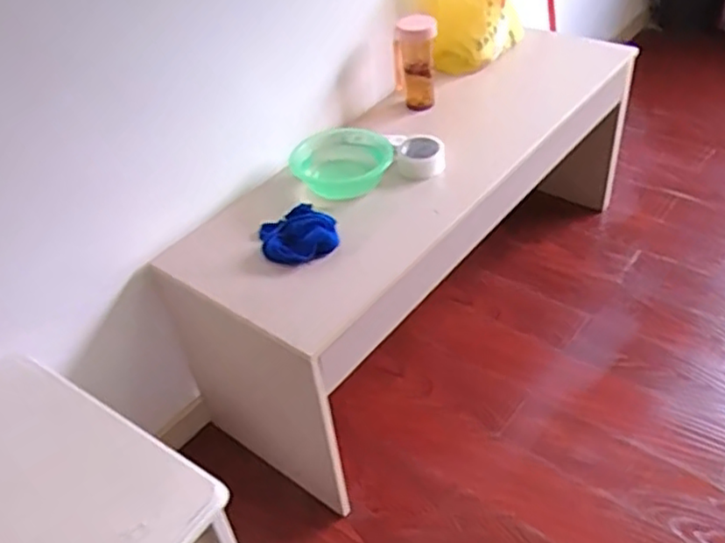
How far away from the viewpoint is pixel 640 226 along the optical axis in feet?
6.551

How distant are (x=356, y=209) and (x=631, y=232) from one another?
3.317ft

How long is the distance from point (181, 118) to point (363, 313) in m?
0.540

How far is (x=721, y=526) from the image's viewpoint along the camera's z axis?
4.183 feet

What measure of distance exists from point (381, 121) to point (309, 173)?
35.5 cm

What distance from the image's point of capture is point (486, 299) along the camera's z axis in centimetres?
178.0

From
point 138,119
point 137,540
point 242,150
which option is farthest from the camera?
point 242,150

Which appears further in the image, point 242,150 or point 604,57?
point 604,57

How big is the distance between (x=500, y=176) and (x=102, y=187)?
768 millimetres

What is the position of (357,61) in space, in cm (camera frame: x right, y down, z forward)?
(-1.1, -49.3, 162.0)

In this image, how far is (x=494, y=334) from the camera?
1.699m

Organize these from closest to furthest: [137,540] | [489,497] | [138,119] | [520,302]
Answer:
[137,540] → [138,119] → [489,497] → [520,302]

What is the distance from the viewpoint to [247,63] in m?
1.480

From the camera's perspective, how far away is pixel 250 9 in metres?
1.376

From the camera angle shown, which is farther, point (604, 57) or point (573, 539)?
point (604, 57)

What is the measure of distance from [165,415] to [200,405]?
2.97 inches

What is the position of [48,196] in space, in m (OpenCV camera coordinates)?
(-0.509, -0.121, 1.118)

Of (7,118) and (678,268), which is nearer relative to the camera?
(7,118)

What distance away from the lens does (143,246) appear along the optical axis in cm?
154.4

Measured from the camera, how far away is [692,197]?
2101 millimetres

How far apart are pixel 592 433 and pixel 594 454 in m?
0.059

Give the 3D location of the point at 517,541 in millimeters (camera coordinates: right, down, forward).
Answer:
(287, 502, 1281)

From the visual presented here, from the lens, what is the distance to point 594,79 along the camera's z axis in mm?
1674
